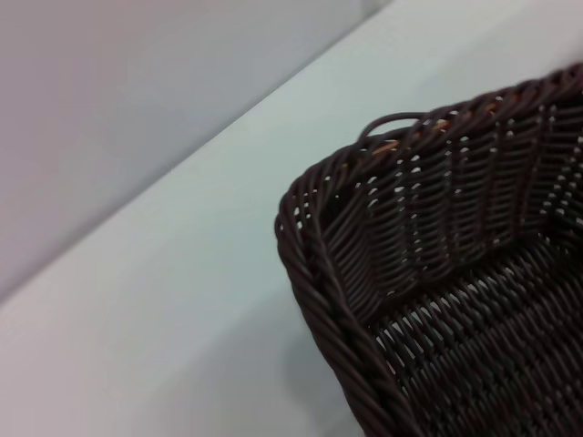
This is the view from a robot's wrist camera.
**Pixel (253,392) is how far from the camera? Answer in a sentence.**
Pixel (253,392) sits 0.385 m from the camera.

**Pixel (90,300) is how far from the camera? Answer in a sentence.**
Pixel (90,300) sits 0.456 m from the camera.

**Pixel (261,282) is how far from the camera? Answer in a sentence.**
Pixel (261,282) sits 0.428 m from the camera.

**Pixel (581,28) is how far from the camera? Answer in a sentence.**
Pixel (581,28) sits 0.478 m from the camera.

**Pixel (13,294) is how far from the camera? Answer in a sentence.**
Pixel (13,294) sits 0.477 m from the camera.

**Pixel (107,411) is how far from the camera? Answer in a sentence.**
Pixel (107,411) sits 0.405 m from the camera.

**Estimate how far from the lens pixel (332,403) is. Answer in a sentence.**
Relative to the camera, pixel (332,403) sits at a depth of 0.374 m.

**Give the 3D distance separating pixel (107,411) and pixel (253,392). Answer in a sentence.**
In the real scene, pixel (107,411) and pixel (253,392) are separated by 0.110 m, point to point.

